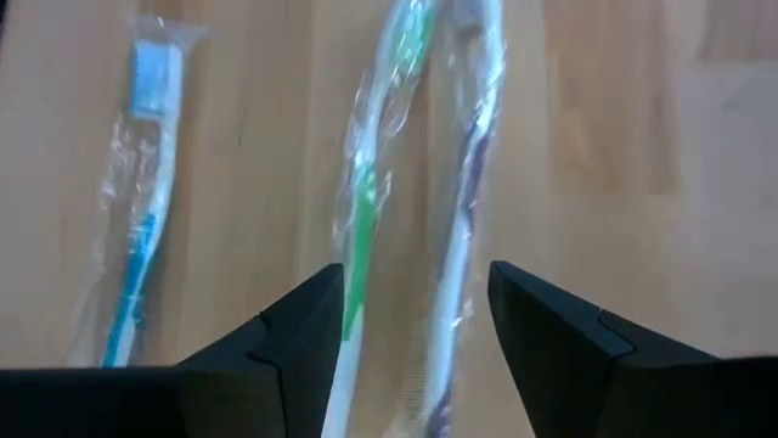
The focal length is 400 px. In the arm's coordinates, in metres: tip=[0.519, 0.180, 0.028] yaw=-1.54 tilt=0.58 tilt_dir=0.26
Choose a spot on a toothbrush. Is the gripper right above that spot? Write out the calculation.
Toothbrush: at (158, 80)
Going straight down, the gripper lands at: (430, 285)
Offset right in the picture ≈ -0.105 m
Offset up in the picture ≈ 0.080 m
Picture right, in the arm's axes = (cos(yaw), sin(yaw)) = (cos(-1.54), sin(-1.54)) = (0.031, -1.000)
Picture up, in the arm's axes = (-sin(yaw), cos(yaw)) = (1.000, 0.031)
Move = offset right × picture right + offset up × picture up = -0.105 × (0.031, -1.000) + 0.080 × (1.000, 0.031) = (0.077, 0.107) m
New position = tip + move = (0.519, 0.180) + (0.077, 0.107) = (0.596, 0.287) m
Length of the move = √(0.077² + 0.107²) = 0.132 m
Lined up (within 0.02 m)? 0.132 ≥ 0.02, so no
